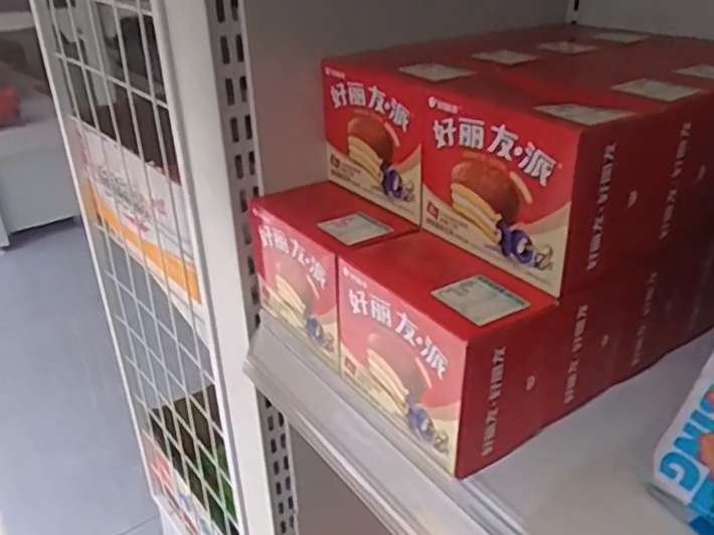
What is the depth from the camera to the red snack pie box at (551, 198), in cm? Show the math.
Edge pixels: (422, 182), (651, 182)
True size parallel to the image plane ~ 12.5 cm
Size in the image = 651 - 422 = 229 px
Focal length ~ 660 px
Depth = focal length * true size / size in the image = 660 * 12.5 / 229 = 36.0 cm
